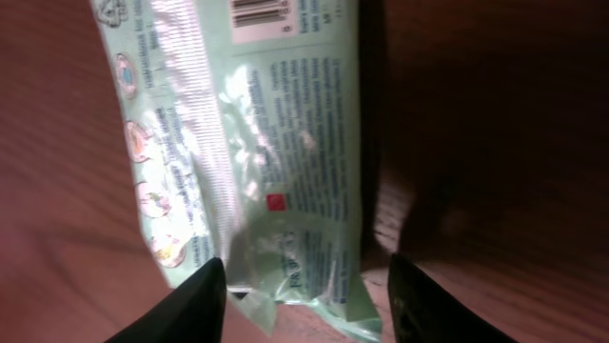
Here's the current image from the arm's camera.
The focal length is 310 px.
does the tool need to go right to center on the thin green plastic packet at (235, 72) no
Quick one: fingertip distance to the printed barcode at (263, 18)? Use meters. Tell me briefly. The printed barcode at (263, 18) is 0.074 m away.
quick one: wrist camera frame, up or down for the fingers to point at the thin green plastic packet
Tell me briefly. Up in the wrist-cam view.
